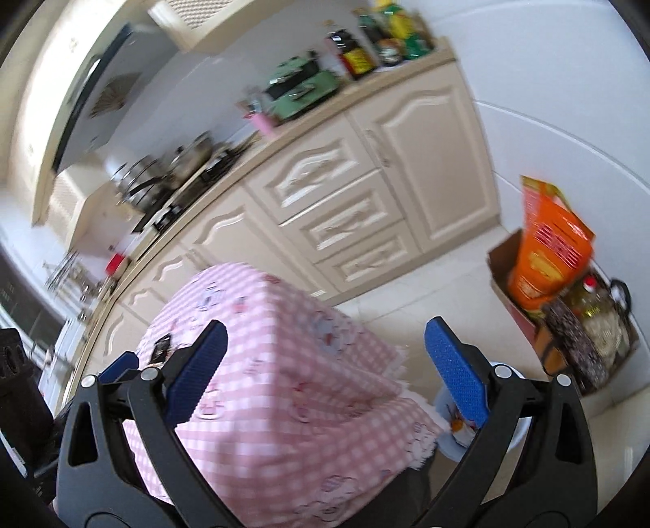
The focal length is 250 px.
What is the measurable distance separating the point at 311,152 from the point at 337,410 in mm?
686

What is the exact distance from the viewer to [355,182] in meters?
0.803

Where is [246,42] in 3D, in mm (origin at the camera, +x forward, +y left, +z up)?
(865, 394, 1020)

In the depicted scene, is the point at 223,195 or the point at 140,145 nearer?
the point at 223,195

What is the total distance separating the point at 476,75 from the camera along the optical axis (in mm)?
501

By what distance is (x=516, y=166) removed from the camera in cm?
59.1

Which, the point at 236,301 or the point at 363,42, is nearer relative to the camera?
the point at 236,301

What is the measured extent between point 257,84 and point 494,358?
1534 millimetres

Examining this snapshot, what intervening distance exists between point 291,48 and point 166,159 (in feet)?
3.072

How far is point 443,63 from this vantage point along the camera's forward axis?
0.542 m

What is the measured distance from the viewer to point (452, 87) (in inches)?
23.28

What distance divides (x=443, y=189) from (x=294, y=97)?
613 millimetres

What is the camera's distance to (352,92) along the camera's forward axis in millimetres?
620

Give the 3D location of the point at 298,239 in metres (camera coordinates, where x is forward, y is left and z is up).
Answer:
(0.932, 0.106, 0.044)

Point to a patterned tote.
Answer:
(577, 345)

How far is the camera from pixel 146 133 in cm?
108.3

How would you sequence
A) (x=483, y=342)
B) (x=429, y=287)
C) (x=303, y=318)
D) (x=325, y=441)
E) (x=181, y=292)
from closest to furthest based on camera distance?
(x=325, y=441) → (x=303, y=318) → (x=181, y=292) → (x=483, y=342) → (x=429, y=287)

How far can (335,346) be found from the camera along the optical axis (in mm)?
374
